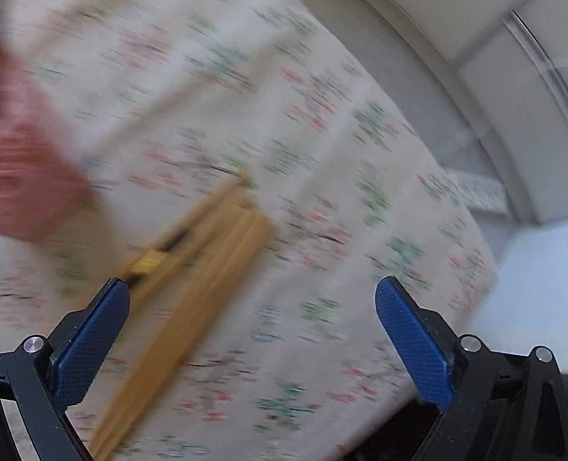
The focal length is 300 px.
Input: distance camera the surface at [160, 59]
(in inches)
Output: 7.5
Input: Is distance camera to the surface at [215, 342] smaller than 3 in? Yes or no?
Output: No.
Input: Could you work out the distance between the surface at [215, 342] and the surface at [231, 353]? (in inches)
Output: 0.5
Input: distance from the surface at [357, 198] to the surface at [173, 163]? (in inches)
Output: 5.1
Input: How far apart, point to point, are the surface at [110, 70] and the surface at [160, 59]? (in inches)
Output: 1.6
